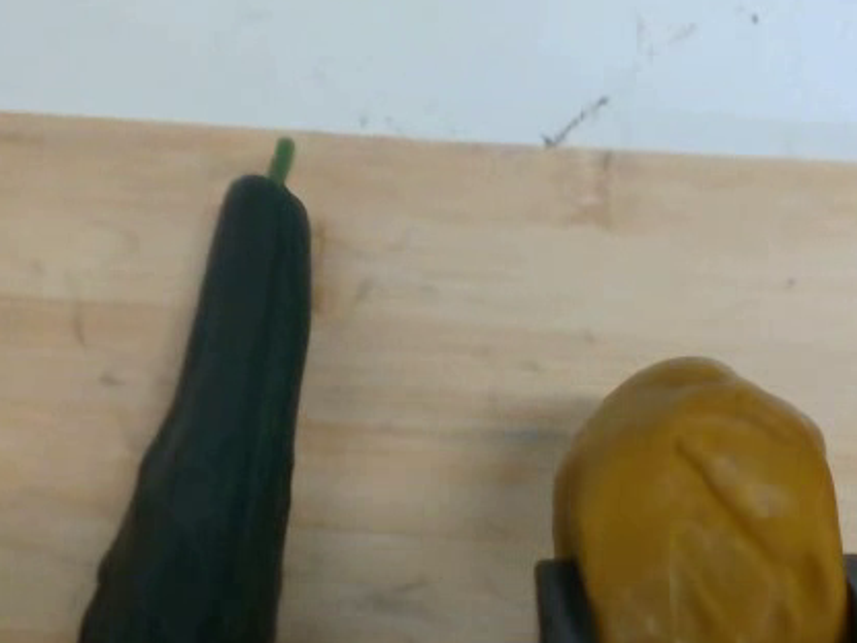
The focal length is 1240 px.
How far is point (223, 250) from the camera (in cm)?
25.7
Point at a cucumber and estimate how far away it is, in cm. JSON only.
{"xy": [196, 631], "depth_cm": 22.4}
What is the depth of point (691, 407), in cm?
19.0
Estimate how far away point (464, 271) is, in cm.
27.8
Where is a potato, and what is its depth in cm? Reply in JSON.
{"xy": [713, 576], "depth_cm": 17.6}
